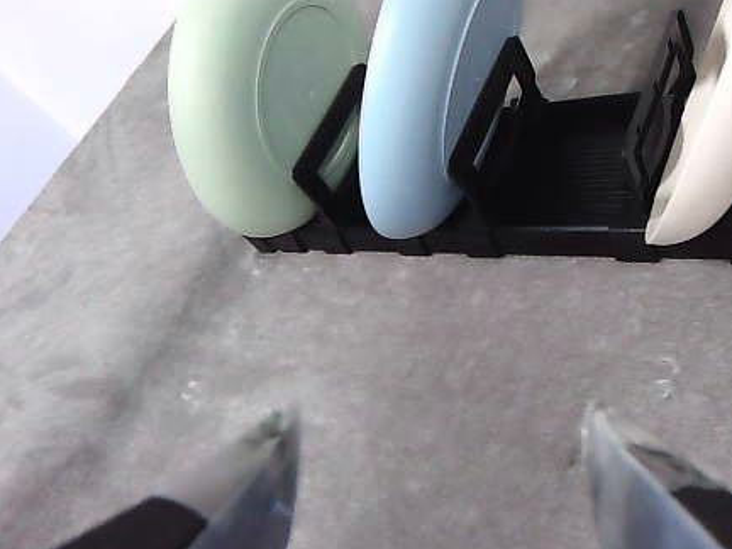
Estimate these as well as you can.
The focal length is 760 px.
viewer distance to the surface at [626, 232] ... 15.2 inches
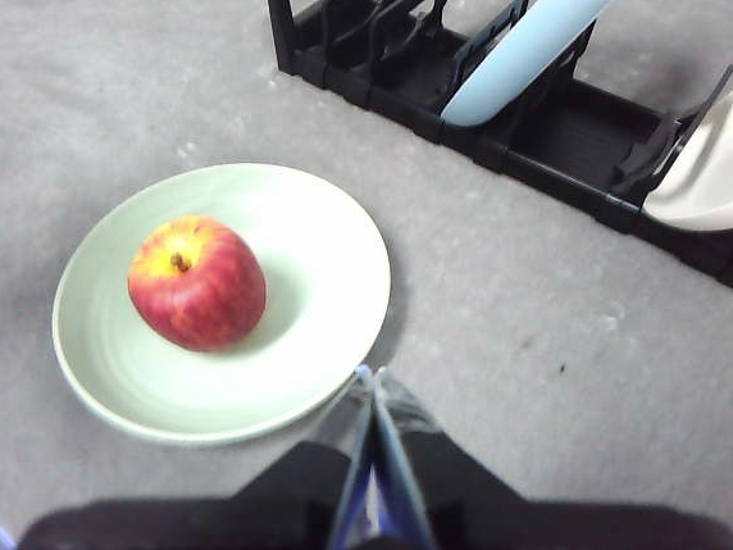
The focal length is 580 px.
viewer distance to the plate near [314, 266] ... 15.3 inches
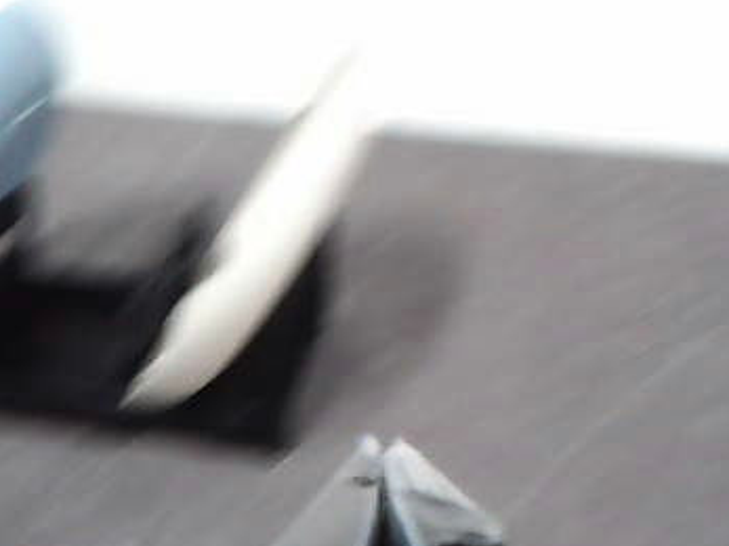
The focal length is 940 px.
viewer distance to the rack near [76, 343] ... 20.8 inches
